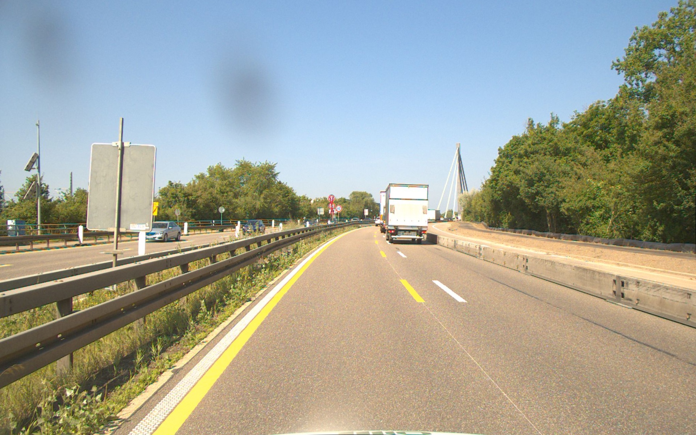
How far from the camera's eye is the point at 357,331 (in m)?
7.83

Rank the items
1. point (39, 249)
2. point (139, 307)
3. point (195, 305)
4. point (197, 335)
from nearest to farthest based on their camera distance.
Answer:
point (139, 307), point (197, 335), point (195, 305), point (39, 249)

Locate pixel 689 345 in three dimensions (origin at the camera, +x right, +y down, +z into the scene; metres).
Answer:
(4.15, 1.55, 7.24)

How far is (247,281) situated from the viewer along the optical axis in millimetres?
11628

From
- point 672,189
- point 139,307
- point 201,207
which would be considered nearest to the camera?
point 139,307

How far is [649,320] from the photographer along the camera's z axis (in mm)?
8958

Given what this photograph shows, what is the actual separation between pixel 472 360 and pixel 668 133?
25.4m

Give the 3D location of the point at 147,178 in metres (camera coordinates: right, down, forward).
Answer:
(-3.98, -0.65, 11.31)

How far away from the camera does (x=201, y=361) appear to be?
20.1 ft

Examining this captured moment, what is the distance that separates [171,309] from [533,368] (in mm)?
4817

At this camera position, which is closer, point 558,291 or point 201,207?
point 558,291

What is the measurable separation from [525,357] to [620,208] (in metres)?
33.3

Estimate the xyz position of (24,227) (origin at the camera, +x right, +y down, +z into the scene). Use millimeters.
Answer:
(-21704, 865, 38566)

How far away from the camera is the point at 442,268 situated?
58.5 ft

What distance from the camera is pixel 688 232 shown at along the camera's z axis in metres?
31.1

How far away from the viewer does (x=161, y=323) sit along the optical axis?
7.32m

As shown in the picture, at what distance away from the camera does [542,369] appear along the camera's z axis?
5.96m

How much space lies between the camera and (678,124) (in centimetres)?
2717

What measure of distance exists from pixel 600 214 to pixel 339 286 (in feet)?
103

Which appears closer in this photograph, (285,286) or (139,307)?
(139,307)

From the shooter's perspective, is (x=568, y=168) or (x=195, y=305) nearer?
(x=195, y=305)

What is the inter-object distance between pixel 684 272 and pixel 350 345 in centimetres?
1355

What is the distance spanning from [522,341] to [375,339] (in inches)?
72.0
